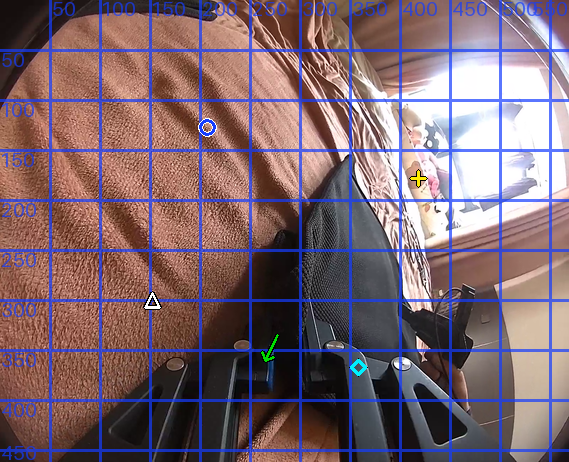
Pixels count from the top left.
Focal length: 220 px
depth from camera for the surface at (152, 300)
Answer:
72 mm
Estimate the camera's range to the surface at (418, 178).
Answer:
1380 mm
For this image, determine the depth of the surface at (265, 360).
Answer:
72 mm
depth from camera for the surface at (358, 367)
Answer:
62 mm
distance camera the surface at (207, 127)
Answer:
116 mm
